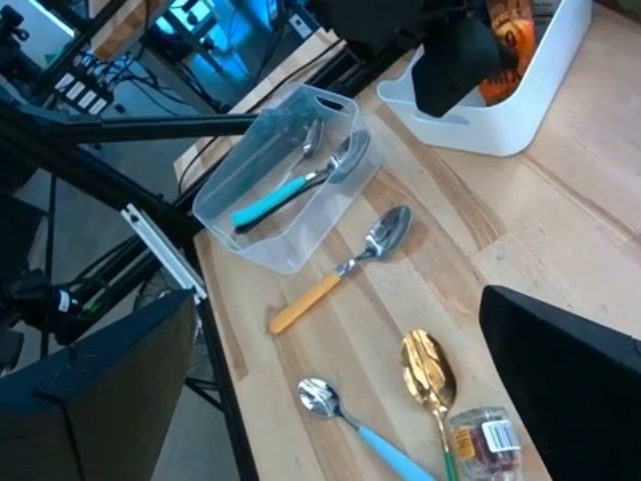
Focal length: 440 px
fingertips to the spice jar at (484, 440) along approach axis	0.122 m
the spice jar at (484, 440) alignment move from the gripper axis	right 0.105 m, down 0.168 m
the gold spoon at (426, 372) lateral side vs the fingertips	right
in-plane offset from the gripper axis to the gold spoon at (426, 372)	right 0.082 m, down 0.161 m
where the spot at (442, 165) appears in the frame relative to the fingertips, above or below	above
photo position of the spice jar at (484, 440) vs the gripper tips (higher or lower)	lower
